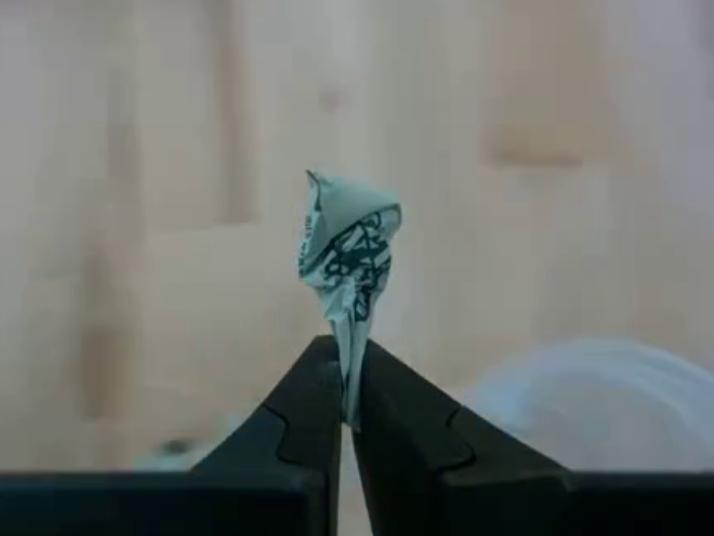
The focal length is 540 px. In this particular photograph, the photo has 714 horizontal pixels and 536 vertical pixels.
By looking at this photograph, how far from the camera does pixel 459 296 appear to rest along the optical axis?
0.698 ft

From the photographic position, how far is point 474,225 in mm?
220

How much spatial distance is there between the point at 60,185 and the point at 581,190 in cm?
21.6

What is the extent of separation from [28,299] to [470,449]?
19.8 centimetres

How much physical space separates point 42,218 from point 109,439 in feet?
0.31

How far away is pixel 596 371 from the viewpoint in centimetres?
21.1

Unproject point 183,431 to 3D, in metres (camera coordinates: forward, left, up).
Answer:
(0.195, 0.065, -0.061)

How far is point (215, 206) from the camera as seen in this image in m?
0.21

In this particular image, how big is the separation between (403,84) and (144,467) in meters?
0.19

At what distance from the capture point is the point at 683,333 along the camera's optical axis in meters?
0.22

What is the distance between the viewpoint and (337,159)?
0.729ft

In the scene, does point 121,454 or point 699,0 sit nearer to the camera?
point 121,454

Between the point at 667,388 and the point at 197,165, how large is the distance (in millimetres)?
203

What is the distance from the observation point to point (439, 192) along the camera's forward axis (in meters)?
0.22

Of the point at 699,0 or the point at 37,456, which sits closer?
the point at 37,456

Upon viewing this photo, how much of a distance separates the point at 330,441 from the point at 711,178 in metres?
0.23

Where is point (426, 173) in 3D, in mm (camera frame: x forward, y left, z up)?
(224, -28, 39)

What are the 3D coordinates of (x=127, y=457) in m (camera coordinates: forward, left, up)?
(0.190, 0.086, -0.071)

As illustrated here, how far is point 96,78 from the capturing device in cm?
22.4

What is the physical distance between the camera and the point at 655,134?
0.783 feet
